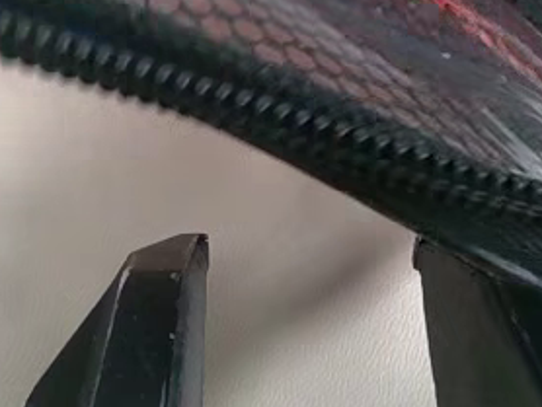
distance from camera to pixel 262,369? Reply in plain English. The estimated depth of pixel 262,369 from the camera is 0.11 m.
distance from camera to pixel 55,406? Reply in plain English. The estimated depth of pixel 55,406 from the camera is 0.07 m.
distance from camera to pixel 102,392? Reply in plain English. The estimated depth of pixel 102,392 from the camera is 0.07 m.
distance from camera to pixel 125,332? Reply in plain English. The estimated depth of pixel 125,332 from the camera is 0.07 m.
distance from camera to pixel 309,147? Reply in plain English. The estimated depth of pixel 309,147 from the camera is 0.06 m.
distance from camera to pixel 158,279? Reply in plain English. The estimated depth of pixel 158,279 from the camera is 0.08 m.
